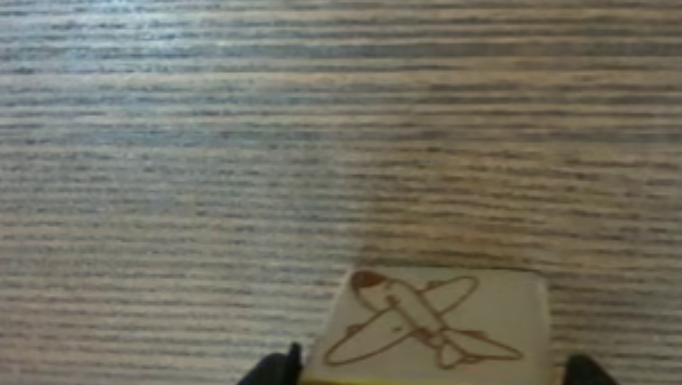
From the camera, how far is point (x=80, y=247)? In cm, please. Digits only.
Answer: 12.6
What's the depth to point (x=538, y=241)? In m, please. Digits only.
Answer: 0.108
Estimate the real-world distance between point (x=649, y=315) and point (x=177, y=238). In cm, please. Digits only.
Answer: 7.4
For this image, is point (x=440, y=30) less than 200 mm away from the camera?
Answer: yes
